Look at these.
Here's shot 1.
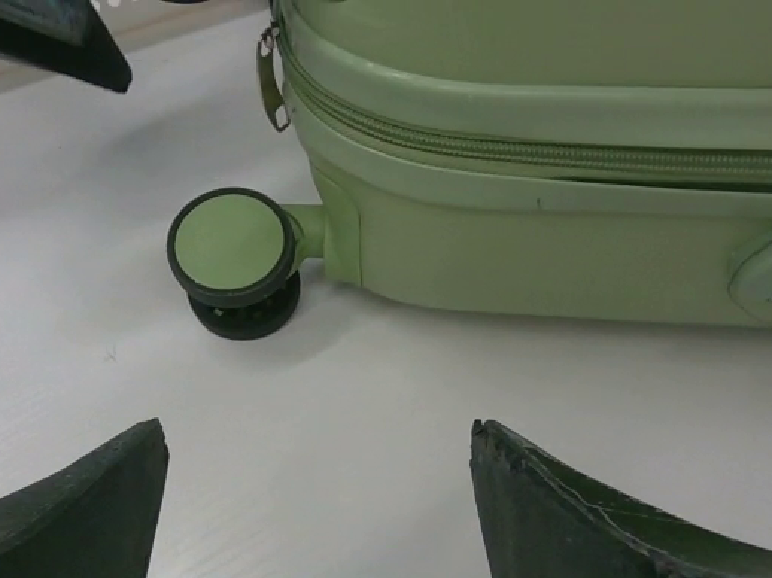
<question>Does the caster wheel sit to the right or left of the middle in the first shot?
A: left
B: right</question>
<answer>A</answer>
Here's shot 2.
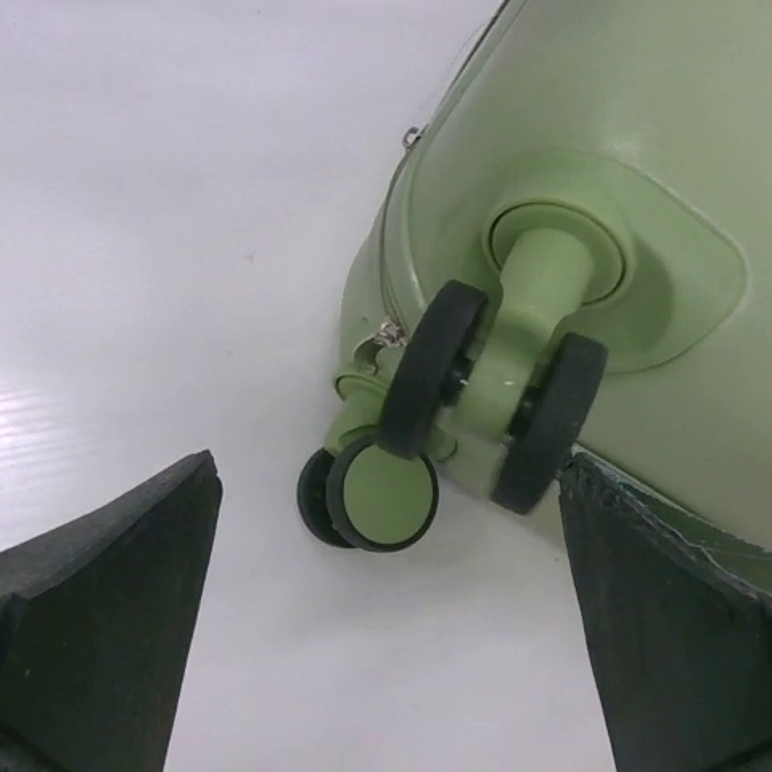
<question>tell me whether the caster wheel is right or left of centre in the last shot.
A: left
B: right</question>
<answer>B</answer>
